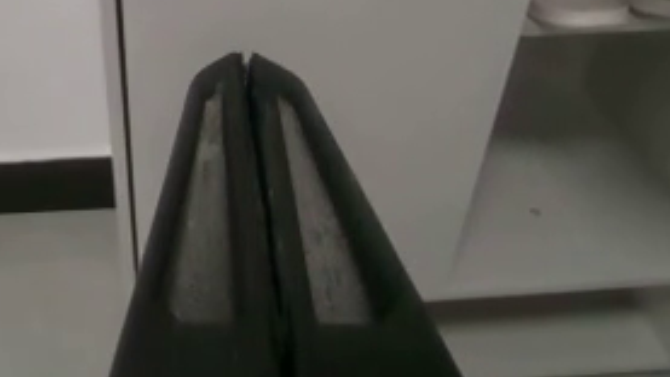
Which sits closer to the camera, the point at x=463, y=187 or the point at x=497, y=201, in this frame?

The point at x=463, y=187

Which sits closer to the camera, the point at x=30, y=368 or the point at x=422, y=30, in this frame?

The point at x=422, y=30

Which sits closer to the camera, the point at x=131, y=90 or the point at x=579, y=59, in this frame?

The point at x=131, y=90

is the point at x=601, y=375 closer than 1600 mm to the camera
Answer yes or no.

Yes

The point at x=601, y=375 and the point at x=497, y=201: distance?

~184 mm

